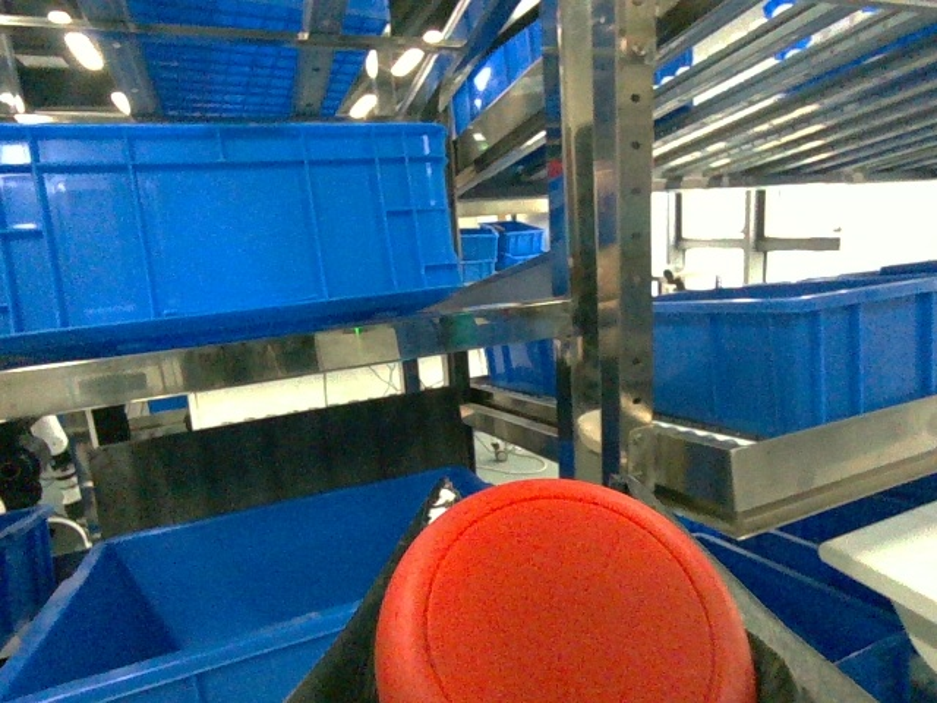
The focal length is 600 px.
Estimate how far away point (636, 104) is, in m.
0.643
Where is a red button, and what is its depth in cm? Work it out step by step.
Position in the image: (551, 592)
Edge pixels: (387, 591), (726, 591)
Size in pixels = 726 - 387 = 339 px
Actual size ≈ 3.7 cm
Depth = focal length × actual size / size in pixels = 600 × 3.7 / 339 = 6.5 cm
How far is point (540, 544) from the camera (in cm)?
6.5
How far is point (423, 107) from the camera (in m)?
1.072
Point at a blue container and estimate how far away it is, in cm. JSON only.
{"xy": [128, 618], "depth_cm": 67.9}
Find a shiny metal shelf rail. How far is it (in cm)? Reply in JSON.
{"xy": [69, 387], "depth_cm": 42.7}
